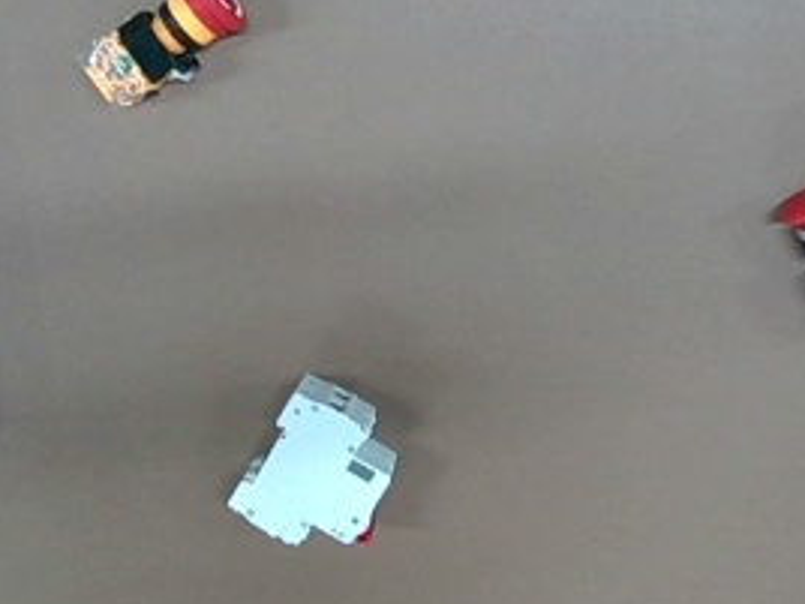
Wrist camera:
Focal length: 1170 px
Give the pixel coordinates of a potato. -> potato not found
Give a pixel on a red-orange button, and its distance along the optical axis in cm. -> (163,37), 56.2 cm
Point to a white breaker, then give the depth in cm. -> (313,467), 59.5 cm
